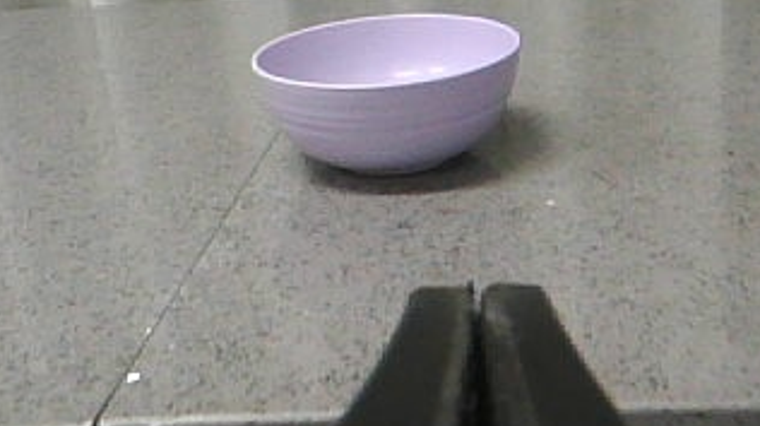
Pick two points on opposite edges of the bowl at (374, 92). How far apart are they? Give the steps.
Physical size ≈ 11.2 cm
Endpoints: (265, 92), (508, 92)
Size in pixels = 508 − 265 = 243 px
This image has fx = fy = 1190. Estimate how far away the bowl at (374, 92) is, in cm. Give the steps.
Distance = focal length × physical size / size in pixels = 1190 × 11.2 / 243 = 54.8 cm
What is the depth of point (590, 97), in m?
0.677
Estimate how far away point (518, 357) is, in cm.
9.9
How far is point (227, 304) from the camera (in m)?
0.457
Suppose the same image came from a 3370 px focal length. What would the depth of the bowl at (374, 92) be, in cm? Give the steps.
Distance = focal length × physical size / size in pixels = 3370 × 11.2 / 243 = 155.3 cm
